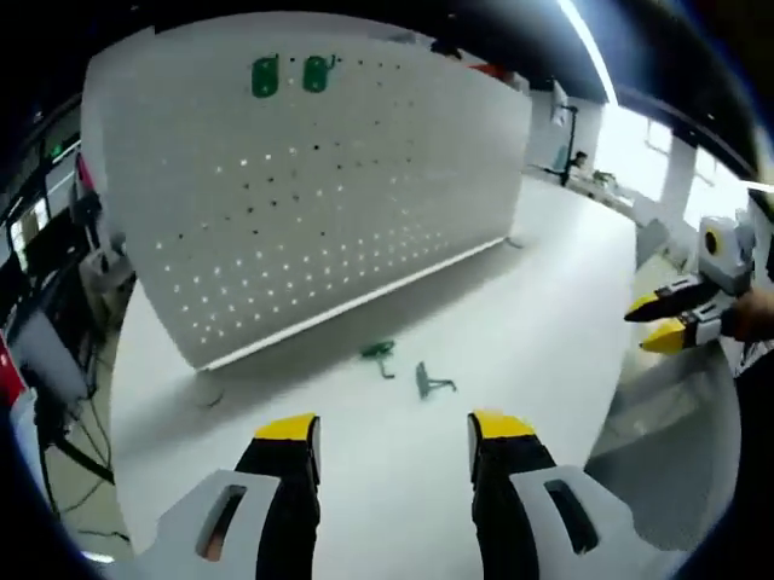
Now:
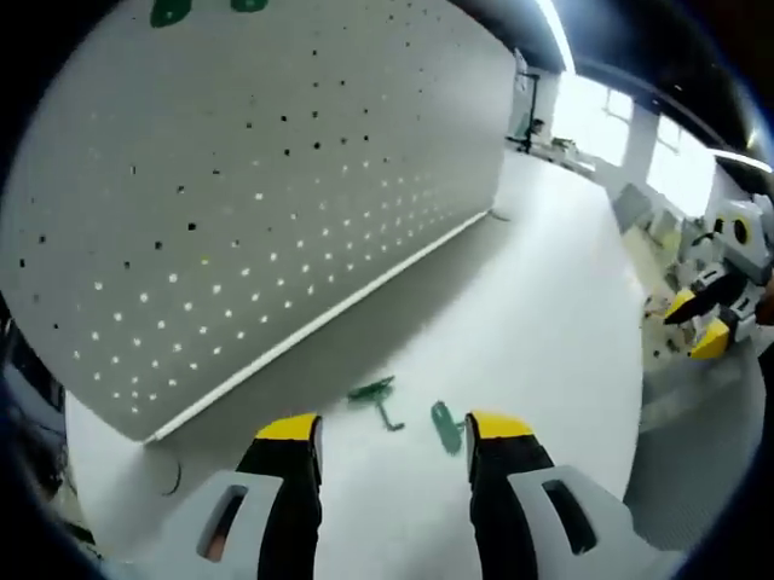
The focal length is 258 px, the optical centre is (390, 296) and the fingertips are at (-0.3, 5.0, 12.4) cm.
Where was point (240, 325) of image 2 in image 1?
[276, 302]
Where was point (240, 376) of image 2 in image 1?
[273, 338]
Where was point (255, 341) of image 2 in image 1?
[286, 315]
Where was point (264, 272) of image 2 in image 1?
[298, 269]
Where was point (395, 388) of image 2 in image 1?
[394, 352]
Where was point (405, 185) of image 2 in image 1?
[427, 210]
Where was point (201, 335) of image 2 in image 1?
[248, 303]
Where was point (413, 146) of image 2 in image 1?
[438, 176]
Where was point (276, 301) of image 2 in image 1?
[304, 290]
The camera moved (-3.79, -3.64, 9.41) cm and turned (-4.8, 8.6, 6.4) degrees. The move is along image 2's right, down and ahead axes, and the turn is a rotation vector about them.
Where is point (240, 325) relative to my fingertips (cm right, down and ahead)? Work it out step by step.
Match in image 1: (276, 302)
Lens distortion: too large to triangulate
Depth ≈ 18.6 cm
Right of the camera ≈ -12.4 cm
Down from the camera ≈ 2.4 cm
From the fingertips = (right, down, depth) - fingertips = (-12.4, 2.4, 18.6) - (-0.3, 5.0, 12.4) = (-12.1, -2.6, 6.2) cm
Between the fingers? no
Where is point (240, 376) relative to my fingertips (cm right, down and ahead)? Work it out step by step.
Match in image 1: (273, 338)
Lens distortion: too large to triangulate
Depth ≈ 20.6 cm
Right of the camera ≈ -14.3 cm
Down from the camera ≈ 7.6 cm
From the fingertips = (right, down, depth) - fingertips = (-14.3, 7.6, 20.6) - (-0.3, 5.0, 12.4) = (-14.0, 2.6, 8.2) cm
Between the fingers? no
